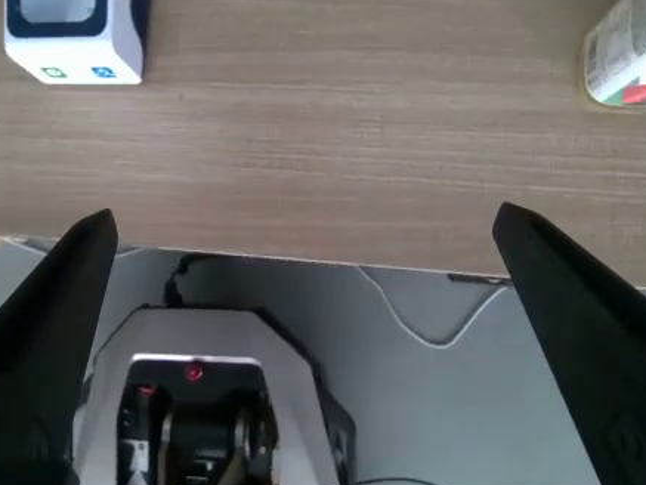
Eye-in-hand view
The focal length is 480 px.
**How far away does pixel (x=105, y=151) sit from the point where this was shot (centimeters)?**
38.2 centimeters

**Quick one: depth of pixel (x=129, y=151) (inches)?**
15.0 inches

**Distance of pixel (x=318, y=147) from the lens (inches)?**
14.6 inches

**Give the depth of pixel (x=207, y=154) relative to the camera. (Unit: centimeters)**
37.5 centimeters

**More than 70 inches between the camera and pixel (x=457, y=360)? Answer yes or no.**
No

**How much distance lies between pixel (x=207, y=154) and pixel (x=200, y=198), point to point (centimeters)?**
3.6 centimeters

